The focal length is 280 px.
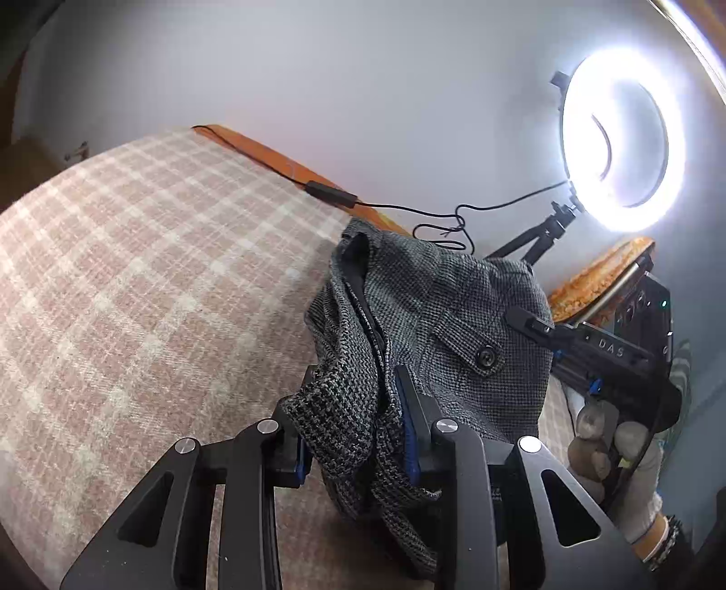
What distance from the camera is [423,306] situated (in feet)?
0.65

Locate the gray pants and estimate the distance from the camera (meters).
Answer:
(435, 308), 0.201 meters

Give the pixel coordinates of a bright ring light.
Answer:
(622, 141)

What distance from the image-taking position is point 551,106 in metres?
0.24

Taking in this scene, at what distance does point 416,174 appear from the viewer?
36.1cm

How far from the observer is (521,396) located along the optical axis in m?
0.18

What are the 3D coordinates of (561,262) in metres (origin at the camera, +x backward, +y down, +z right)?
(-0.387, -0.066, 0.352)

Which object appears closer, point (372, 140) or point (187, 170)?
point (187, 170)

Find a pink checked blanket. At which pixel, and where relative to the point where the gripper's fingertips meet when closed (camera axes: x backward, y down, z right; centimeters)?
(135, 273), offset (-0.9, -5.3, -14.5)

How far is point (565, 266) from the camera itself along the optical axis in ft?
1.27

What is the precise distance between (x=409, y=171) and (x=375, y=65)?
164 millimetres

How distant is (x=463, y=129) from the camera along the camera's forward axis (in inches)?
11.98

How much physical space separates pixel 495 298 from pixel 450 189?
21.6cm

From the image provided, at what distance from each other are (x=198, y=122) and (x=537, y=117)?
529mm

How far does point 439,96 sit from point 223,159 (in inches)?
11.31

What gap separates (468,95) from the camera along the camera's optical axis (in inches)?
10.70

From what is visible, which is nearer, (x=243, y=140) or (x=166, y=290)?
(x=166, y=290)

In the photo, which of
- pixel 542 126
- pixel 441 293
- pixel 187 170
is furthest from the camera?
pixel 542 126

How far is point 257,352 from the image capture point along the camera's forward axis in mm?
161

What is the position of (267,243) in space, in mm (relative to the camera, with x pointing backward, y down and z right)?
(-227, -49, -77)
